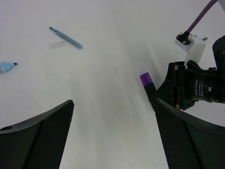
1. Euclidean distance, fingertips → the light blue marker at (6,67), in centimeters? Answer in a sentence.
The light blue marker at (6,67) lies roughly 29.8 centimetres from the fingertips.
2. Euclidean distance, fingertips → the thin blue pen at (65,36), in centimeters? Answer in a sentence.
The thin blue pen at (65,36) lies roughly 29.8 centimetres from the fingertips.
